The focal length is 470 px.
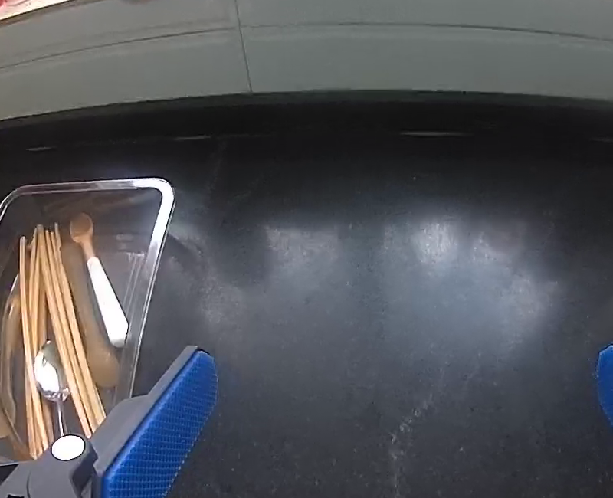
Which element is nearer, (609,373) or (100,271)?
(609,373)

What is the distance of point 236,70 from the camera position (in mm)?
439

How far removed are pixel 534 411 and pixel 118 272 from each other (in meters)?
0.354

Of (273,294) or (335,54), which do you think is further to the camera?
(335,54)

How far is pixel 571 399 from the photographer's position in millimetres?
287

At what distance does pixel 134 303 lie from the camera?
14.88 inches

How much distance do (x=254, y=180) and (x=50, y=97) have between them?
28.3cm

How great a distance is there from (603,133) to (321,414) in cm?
40.4

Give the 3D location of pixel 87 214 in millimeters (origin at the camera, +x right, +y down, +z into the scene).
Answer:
(-214, -29, 421)

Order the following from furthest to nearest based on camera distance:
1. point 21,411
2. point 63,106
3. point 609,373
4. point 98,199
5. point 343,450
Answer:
point 63,106
point 98,199
point 21,411
point 343,450
point 609,373

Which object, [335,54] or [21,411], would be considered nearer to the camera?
[21,411]

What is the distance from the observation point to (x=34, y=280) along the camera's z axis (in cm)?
39.5

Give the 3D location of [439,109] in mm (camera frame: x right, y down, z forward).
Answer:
(128, -136, 433)

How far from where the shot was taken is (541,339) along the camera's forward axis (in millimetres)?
318

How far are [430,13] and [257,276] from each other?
0.884 ft

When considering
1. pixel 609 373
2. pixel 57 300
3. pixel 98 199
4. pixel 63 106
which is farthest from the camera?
pixel 63 106

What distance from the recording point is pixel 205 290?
1.248ft

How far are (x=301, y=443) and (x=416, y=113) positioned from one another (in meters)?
0.319

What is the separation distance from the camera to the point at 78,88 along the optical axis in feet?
1.532

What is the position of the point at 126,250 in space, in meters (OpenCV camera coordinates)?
(-0.165, 0.004, 0.410)

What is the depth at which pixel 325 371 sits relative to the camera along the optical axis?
0.329 metres

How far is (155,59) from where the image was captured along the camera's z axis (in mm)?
433

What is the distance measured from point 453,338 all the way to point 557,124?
0.264 meters
